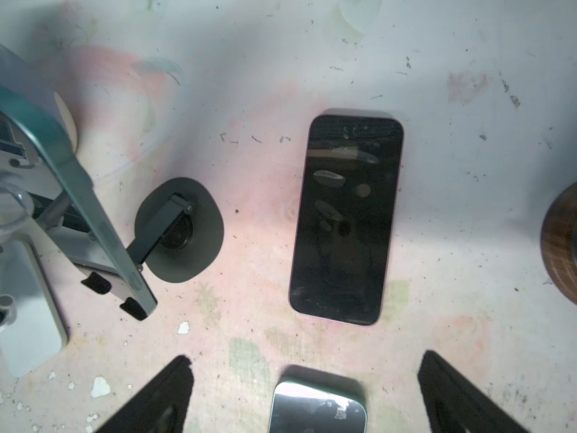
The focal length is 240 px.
**Question:** In three-dimensional space, how far apart are the green-edged phone near x=62, y=179 and the surface at x=152, y=333? (in meters) Reply in plain English.
**Answer:** Straight-line distance, the green-edged phone near x=62, y=179 to the surface at x=152, y=333: 0.176 m.

**Question:** In three-dimensional space, how far apart are the surface at x=70, y=264 and the flat pink-edged phone near x=347, y=219? (in meters) Reply in plain English.
**Answer:** Straight-line distance, the surface at x=70, y=264 to the flat pink-edged phone near x=347, y=219: 0.263 m.

**Question:** In three-dimensional space, how far apart are the black round-based stand near x=178, y=228 and the surface at x=322, y=314? (in meters) Reply in plain English.
**Answer:** Straight-line distance, the black round-based stand near x=178, y=228 to the surface at x=322, y=314: 0.138 m.

**Question:** In three-dimensional space, how far apart are the surface at x=378, y=116 and the surface at x=240, y=131? (in meters) Reply in plain English.
**Answer:** Straight-line distance, the surface at x=378, y=116 to the surface at x=240, y=131: 0.114 m.

**Question:** In three-dimensional space, how far apart are the surface at x=356, y=114 and the surface at x=415, y=106? (in meters) Reply in plain English.
**Answer:** Straight-line distance, the surface at x=356, y=114 to the surface at x=415, y=106: 0.045 m.

**Question:** I need to know: is the black round-based stand near x=178, y=228 nearer the camera than the green-edged phone near x=62, y=179 is? (yes/no)
**Answer:** No

**Question:** how far away is the flat pink-edged phone near x=347, y=219 from the camera in this shot
(in meters) Reply in plain English.
**Answer:** From where the picture was taken, the flat pink-edged phone near x=347, y=219 is about 0.182 m away.

**Question:** Which is closer: the surface at x=240, y=131, the surface at x=415, y=106? Reply in plain English.
**Answer:** Looking at the surface at x=240, y=131 and the surface at x=415, y=106, what sits nearer the lens is the surface at x=415, y=106.

